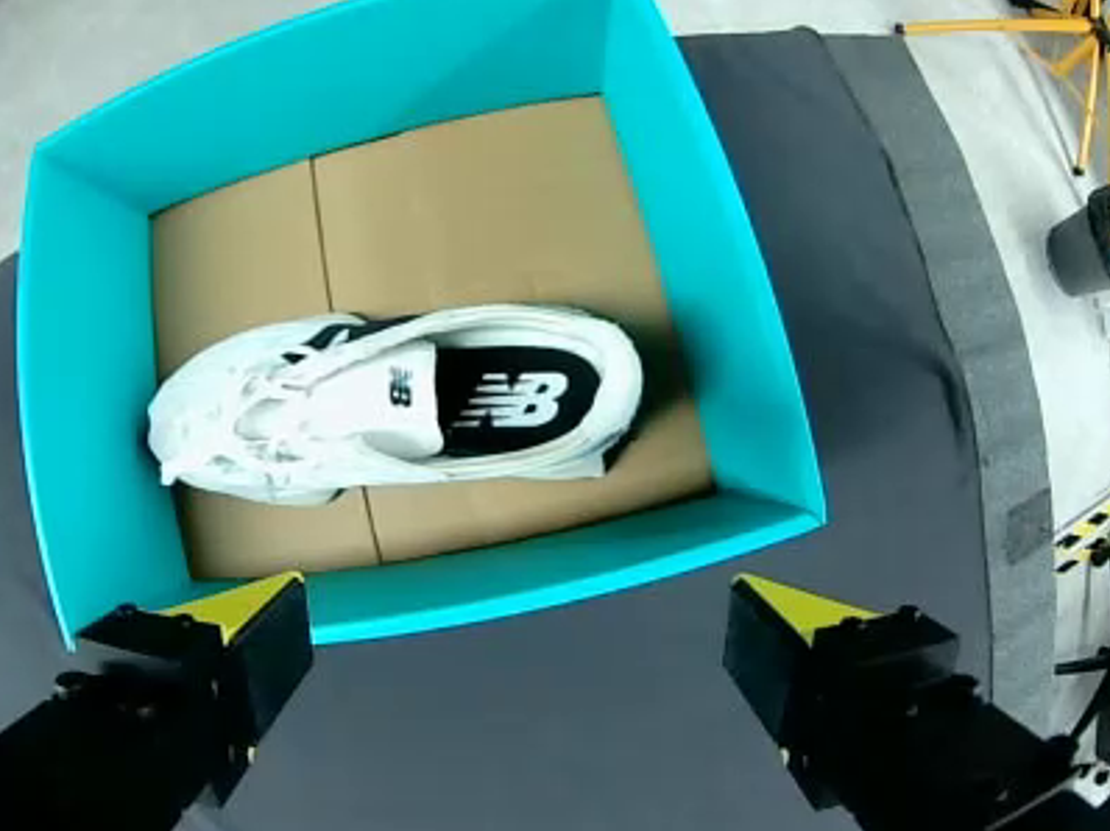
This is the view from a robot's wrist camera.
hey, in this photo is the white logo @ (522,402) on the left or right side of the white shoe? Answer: right
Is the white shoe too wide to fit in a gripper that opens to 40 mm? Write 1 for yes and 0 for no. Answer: 1
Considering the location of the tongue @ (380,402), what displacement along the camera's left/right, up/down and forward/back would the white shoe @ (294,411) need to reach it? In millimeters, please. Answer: right 47 mm, up 5 mm, back 8 mm
